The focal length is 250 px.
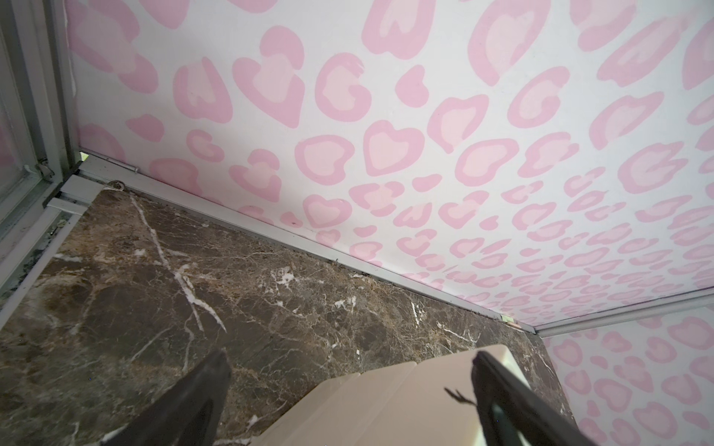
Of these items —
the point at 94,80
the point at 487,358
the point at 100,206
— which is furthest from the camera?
the point at 100,206

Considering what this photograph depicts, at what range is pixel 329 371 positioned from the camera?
31.1 centimetres

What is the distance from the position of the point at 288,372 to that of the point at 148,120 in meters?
0.29

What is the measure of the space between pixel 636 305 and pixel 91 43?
1163 millimetres

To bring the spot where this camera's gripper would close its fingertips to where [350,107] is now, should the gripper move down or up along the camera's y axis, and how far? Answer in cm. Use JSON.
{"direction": "up", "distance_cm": 15.6}

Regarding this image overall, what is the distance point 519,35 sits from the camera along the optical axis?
0.21m

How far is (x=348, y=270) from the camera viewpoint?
1.345ft

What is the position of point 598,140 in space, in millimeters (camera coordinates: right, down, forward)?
(289, -89, 289)

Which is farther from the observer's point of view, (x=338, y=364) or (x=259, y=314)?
(x=338, y=364)

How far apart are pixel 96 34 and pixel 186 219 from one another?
0.542 ft

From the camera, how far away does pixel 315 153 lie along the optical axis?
28.5 centimetres

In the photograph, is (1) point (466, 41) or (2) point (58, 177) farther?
(2) point (58, 177)

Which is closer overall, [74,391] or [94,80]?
[74,391]

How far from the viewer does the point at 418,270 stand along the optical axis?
0.51m

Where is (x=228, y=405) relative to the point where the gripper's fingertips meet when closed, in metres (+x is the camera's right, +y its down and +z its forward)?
(-0.114, 0.112, 0.141)

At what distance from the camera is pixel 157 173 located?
11.78 inches

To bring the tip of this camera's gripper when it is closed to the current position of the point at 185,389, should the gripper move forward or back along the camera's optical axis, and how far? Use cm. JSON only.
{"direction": "back", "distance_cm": 2.2}

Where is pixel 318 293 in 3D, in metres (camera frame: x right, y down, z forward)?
(-0.043, 0.094, 0.354)

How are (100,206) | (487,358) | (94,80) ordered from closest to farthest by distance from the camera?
1. (487,358)
2. (94,80)
3. (100,206)

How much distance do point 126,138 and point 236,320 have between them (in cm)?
21.5

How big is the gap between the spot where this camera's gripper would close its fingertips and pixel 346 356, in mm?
267

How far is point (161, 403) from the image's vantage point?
0.222 ft

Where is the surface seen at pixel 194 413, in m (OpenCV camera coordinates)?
(-0.046, 0.053, 0.074)

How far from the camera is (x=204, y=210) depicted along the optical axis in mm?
314

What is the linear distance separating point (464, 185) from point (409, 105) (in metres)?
0.14

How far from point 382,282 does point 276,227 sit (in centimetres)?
20.7

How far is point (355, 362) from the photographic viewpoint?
1.115 ft
